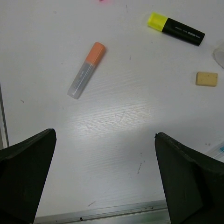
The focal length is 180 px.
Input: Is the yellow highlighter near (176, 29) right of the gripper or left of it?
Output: right
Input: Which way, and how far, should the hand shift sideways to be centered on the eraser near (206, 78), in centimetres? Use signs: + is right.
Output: +17
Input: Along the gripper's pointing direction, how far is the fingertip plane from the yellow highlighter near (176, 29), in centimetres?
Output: 25
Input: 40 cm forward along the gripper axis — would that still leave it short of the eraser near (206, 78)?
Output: No
